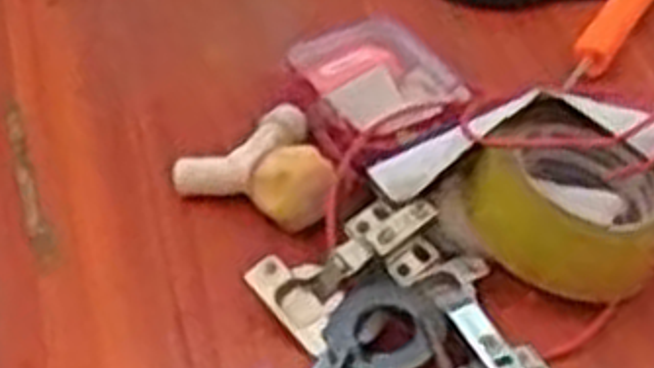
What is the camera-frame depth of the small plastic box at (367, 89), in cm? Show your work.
Edges: (285, 99), (471, 98)
Real size parallel to the image plane ~ 11.1 cm
Apparent size = sqrt((471 - 285)**2 + (99 - 98)**2) = 186 px
Focal length ~ 1480 px
Depth = focal length * real size / apparent size = 1480 * 11.1 / 186 = 88.3 cm
